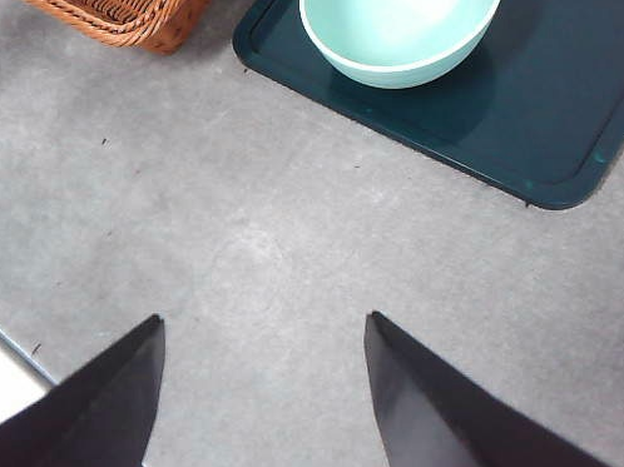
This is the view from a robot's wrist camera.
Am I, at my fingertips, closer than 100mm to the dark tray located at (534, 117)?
no
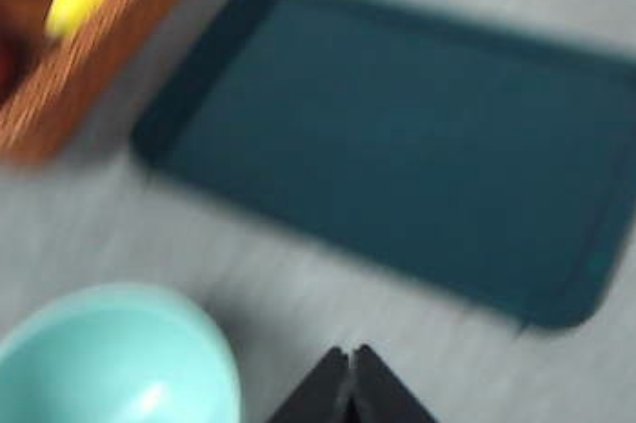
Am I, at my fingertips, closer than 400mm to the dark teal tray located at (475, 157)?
yes
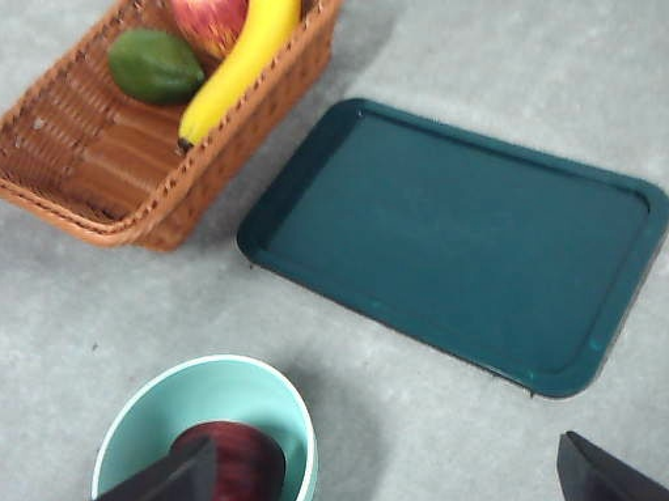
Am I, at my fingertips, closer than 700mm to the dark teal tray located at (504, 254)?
yes
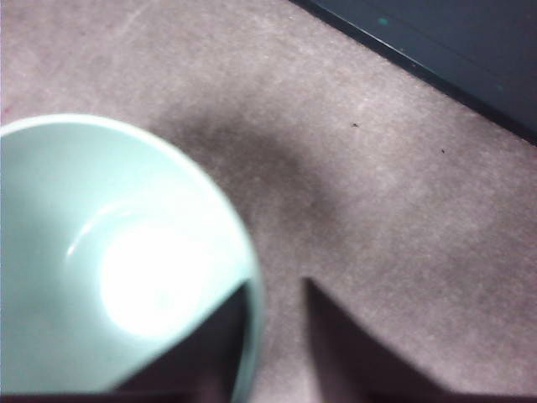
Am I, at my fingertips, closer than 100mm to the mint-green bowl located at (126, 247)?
yes
